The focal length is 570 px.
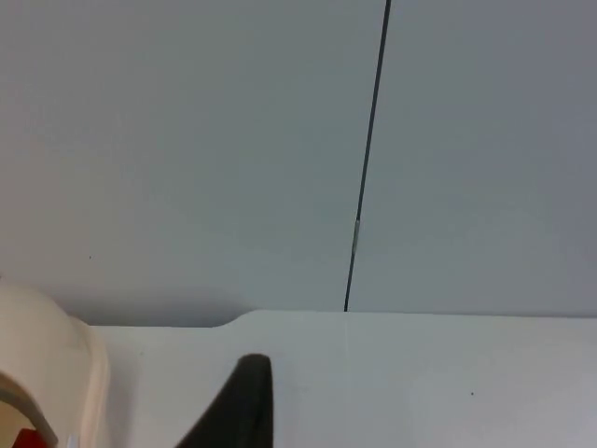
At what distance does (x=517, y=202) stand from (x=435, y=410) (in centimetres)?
23.1

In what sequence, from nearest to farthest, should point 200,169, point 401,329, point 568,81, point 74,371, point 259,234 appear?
point 74,371 < point 568,81 < point 200,169 < point 259,234 < point 401,329

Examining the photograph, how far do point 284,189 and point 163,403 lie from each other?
0.832 feet

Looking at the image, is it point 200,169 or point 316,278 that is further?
point 316,278

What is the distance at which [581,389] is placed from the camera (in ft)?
2.04

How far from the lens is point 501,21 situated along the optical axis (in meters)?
0.46

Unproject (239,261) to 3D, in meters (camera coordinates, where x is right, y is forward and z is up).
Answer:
(-0.066, 0.641, -0.024)

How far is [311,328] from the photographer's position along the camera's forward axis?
0.68 m

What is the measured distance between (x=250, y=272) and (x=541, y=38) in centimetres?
37.2

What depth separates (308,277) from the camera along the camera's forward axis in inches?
25.89

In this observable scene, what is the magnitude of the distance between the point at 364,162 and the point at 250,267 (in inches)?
7.30

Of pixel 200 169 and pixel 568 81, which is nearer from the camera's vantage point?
pixel 568 81

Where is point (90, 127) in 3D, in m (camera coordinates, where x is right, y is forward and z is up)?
(-0.190, 0.527, 0.104)

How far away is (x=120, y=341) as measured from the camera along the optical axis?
0.65 m

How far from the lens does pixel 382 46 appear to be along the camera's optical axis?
0.47m

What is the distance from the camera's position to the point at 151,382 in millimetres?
609

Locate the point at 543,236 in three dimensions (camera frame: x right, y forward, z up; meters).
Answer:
(0.265, 0.617, 0.004)

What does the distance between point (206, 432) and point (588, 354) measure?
2.241 ft

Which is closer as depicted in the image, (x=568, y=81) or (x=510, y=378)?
(x=568, y=81)

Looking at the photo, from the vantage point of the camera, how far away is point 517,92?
0.50 metres

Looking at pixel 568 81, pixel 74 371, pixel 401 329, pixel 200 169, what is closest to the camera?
pixel 74 371

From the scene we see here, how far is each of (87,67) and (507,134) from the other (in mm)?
380

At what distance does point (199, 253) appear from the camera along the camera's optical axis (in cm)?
63.3
